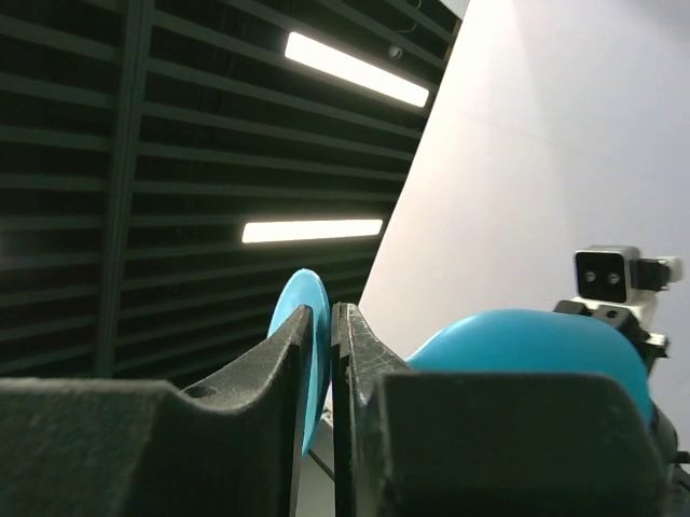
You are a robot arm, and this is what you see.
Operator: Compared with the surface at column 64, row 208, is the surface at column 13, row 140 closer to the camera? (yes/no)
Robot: yes
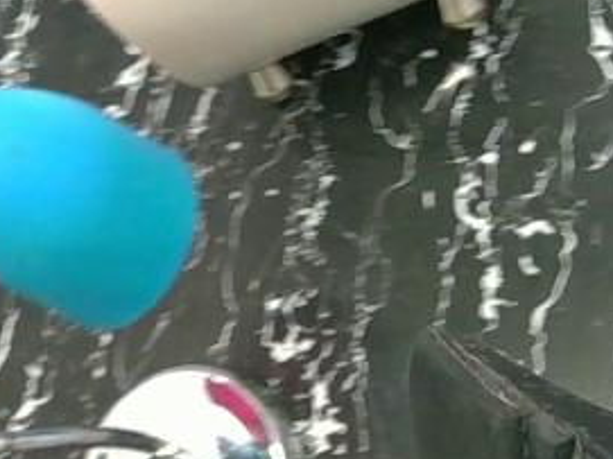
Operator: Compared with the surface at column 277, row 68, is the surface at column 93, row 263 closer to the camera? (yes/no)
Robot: yes
